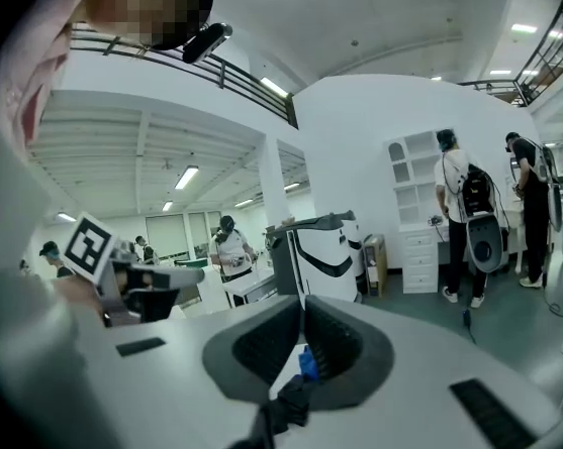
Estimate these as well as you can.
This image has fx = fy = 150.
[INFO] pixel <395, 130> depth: 1.6 meters
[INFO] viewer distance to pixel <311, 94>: 2.4 meters
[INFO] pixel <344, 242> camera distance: 1.3 meters
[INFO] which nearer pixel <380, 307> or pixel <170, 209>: pixel <380, 307>
